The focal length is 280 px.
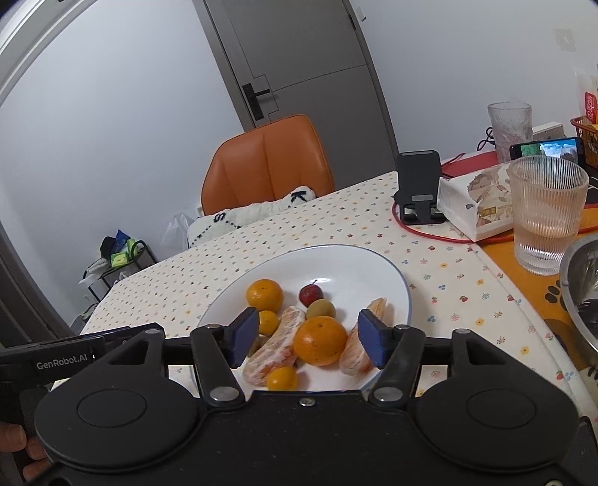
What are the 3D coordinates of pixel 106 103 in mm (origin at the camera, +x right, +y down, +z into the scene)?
(-1336, -954, 1304)

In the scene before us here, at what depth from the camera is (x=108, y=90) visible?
1.263 meters

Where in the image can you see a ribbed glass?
[545, 213]

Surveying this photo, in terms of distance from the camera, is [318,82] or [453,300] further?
[318,82]

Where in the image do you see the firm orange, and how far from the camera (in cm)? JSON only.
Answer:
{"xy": [320, 340], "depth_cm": 20.2}

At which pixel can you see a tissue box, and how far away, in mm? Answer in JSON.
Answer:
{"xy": [478, 202], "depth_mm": 246}

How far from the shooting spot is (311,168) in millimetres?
707

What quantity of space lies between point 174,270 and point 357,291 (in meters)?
0.390

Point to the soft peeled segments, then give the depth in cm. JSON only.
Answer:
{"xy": [274, 342], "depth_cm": 23.7}

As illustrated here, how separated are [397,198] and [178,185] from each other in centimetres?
161.9

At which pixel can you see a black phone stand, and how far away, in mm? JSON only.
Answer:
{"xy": [418, 187], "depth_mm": 360}

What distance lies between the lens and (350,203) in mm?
469

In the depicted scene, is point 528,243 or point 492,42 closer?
point 528,243

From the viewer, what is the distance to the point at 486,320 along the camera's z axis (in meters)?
0.194

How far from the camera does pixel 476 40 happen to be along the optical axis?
0.560 m

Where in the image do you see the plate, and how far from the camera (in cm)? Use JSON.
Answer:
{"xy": [373, 261], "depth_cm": 26.3}

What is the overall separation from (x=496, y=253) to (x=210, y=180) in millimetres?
843

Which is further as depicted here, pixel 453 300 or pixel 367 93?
pixel 367 93

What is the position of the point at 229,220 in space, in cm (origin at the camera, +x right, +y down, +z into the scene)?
(-23.3, -8.1, 80.5)

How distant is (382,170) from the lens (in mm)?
1761

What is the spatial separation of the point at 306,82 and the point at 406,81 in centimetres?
60.1

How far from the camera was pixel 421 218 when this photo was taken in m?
0.348

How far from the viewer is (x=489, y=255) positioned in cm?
25.4
